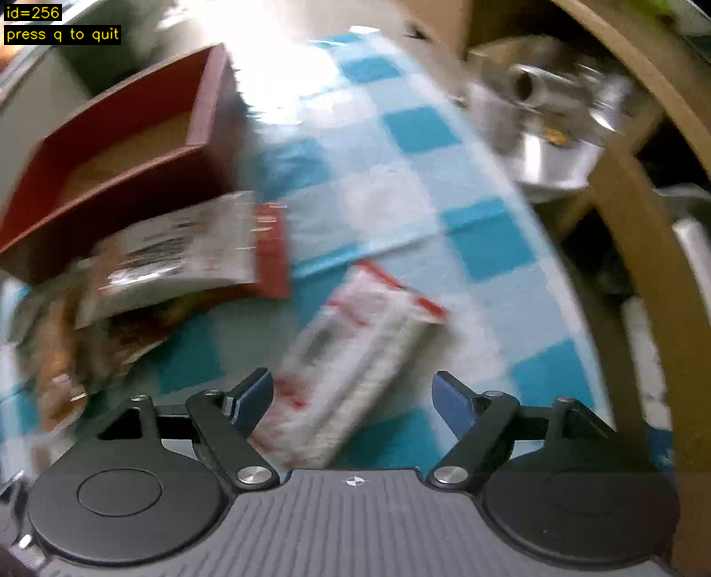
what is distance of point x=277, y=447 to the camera 17.0 centimeters
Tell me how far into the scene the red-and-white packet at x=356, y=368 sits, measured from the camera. 17.8 centimeters
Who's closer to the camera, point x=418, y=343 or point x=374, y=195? point x=418, y=343
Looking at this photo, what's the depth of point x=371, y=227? 21.6 centimeters
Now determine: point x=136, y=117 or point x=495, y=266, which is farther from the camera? point x=136, y=117
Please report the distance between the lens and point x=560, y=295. 18.9 centimeters
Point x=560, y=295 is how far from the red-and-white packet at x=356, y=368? 14.0 centimeters
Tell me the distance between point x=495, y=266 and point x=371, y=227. 8.5 centimeters
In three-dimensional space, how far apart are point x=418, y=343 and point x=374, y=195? 10.6 centimeters
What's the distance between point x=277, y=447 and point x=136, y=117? 35.7 centimeters
